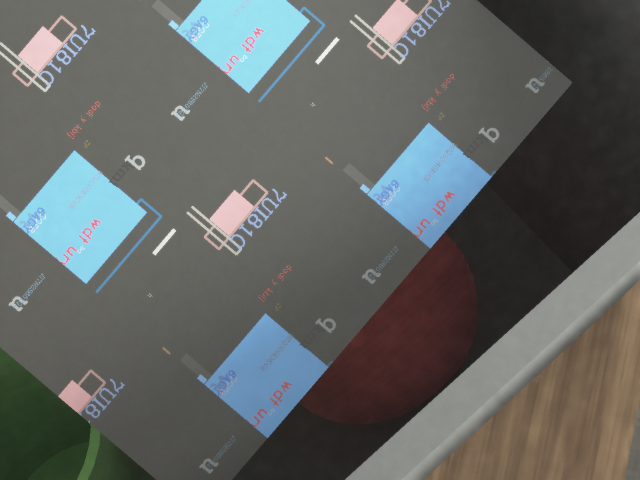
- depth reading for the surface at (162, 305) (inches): 14.2
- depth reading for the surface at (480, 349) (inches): 21.1
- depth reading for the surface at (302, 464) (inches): 20.6
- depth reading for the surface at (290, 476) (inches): 20.5
